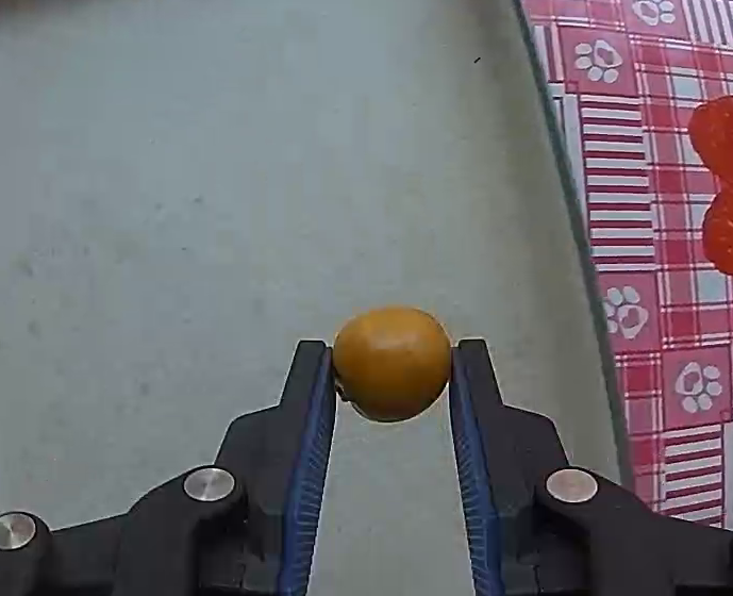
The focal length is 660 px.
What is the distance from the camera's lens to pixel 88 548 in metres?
0.077

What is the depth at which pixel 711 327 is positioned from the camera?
21.6 centimetres

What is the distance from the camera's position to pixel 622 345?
214mm

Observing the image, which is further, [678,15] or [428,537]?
[678,15]

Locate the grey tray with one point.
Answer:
(196, 146)

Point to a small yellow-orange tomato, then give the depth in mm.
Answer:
(393, 364), 115 mm

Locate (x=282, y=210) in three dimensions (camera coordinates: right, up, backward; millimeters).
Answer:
(-27, 28, -211)

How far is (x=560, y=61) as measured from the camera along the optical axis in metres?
0.225

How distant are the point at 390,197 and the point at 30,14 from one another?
0.160 metres

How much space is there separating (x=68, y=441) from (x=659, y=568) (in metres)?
0.187

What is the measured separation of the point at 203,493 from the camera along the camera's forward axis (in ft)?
0.272

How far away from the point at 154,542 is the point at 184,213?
0.152 metres

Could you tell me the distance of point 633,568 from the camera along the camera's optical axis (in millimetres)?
68

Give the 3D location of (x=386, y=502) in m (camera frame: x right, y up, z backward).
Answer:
(0.006, -0.065, -0.201)

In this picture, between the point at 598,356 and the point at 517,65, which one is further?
the point at 517,65

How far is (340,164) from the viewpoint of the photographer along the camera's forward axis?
214 millimetres

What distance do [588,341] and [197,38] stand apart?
0.169 m

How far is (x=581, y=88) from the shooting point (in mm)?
224

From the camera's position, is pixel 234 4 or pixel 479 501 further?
pixel 234 4
